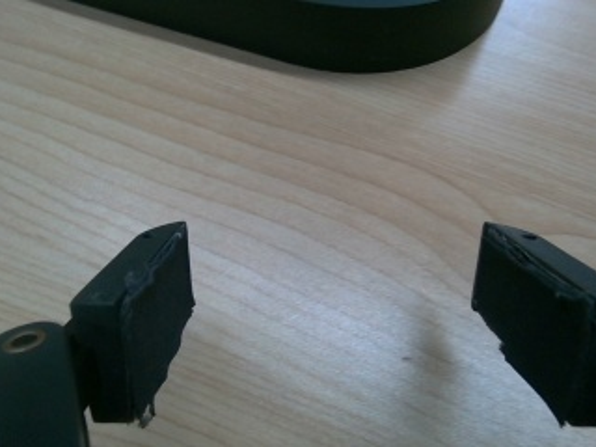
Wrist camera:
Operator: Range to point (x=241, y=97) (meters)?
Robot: roughly 0.166 meters
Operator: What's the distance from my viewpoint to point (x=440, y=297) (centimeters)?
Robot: roughly 12.5 centimeters
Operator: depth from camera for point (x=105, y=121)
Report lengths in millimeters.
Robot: roughly 161 millimeters
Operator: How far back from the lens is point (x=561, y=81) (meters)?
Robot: roughly 0.169 meters
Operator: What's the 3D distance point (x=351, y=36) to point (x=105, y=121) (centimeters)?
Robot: roughly 10.2 centimeters
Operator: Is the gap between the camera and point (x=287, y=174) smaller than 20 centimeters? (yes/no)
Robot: yes
